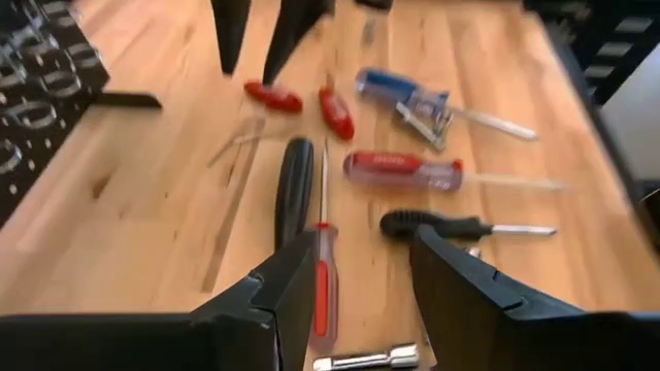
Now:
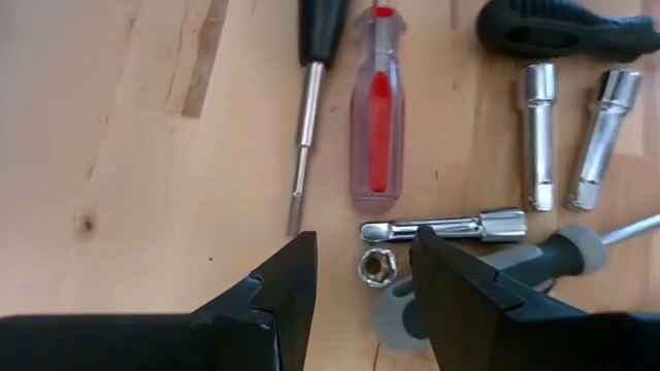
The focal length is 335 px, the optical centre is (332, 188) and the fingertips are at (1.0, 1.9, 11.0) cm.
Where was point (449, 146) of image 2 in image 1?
[371, 302]
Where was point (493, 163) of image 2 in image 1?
[400, 312]
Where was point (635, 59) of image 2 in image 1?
[479, 239]
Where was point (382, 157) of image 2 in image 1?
[322, 313]
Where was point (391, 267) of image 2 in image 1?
out of view
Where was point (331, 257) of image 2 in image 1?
out of view
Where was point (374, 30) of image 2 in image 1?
[318, 235]
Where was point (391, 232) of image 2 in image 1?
[332, 364]
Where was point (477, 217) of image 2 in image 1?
[387, 350]
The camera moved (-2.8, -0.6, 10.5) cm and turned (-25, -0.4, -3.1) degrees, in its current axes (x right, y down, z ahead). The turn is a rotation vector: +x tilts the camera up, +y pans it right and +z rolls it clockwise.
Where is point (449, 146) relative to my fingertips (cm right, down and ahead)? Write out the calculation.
Match in image 1: (371, 302)
Lens distortion: small
Corrected for the turn = (371, 302) rotated by (25, 0.4, 3.1) degrees = (369, 154)
Disparity in x = 369 − 449 = -80 px
Pixels from centre = 369 − 332 = 37 px
Depth = (focal length × move right − pixels from centre × move ahead) / disparity = (335 × (-2.8) − 37 × 10.5) / (-80) = (-938 − 388.5) / (-80) = -1326.5 / (-80) = 16.6 cm
Right of the camera = (x − centre x) × depth / focal length = (449 − 332) × 16.6 / 335 = 5.8 cm
Down from the camera = (y − centre y) × depth / focal length = (146 − 188) × 16.6 / 335 = -2.1 cm
Offset = (right, down, depth) − fingertips = (5.8, -2.1, 16.6) − (1.0, 1.9, 11.0) = (4.8, -4.0, 5.6) cm
Between the fingers? no
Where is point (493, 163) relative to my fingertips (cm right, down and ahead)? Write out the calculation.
Match in image 1: (400, 312)
Lens distortion: small
Corrected for the turn = (400, 312) rotated by (25, 0.4, 3.1) degrees = (396, 164)
Disparity in x = 396 − 493 = -97 px
Pixels from centre = 396 − 332 = 64 px
Depth = (focal length × move right − pixels from centre × move ahead) / disparity = (335 × (-2.8) − 64 × 10.5) / (-97) = (-938 − 672) / (-97) = -1610 / (-97) = 16.6 cm
Right of the camera = (x − centre x) × depth / focal length = (493 − 332) × 16.6 / 335 = 8.0 cm
Down from the camera = (y − centre y) × depth / focal length = (163 − 188) × 16.6 / 335 = -1.2 cm
Offset = (right, down, depth) − fingertips = (8.0, -1.2, 16.6) − (1.0, 1.9, 11.0) = (7.0, -3.1, 5.6) cm
Between the fingers? no
